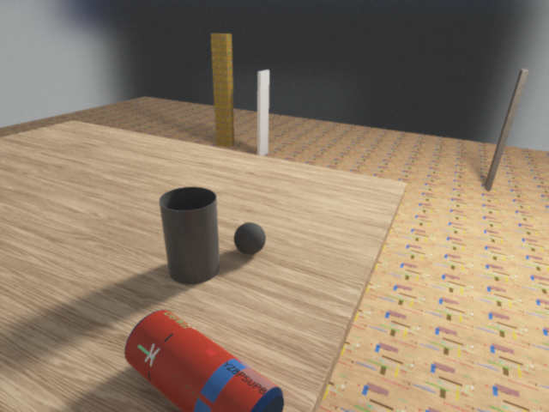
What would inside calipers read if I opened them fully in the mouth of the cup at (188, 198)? 2.4 in.
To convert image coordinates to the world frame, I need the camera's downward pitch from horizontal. 27 deg.
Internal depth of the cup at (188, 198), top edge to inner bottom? 3.7 in.
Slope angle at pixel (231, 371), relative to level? 9 deg.
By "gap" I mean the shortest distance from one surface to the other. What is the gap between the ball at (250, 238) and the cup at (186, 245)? 1.0 in.
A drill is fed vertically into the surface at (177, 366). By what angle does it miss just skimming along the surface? 54 deg.
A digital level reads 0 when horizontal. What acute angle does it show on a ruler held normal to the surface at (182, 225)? 0 deg.
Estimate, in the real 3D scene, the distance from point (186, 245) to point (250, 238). 3.5 in.
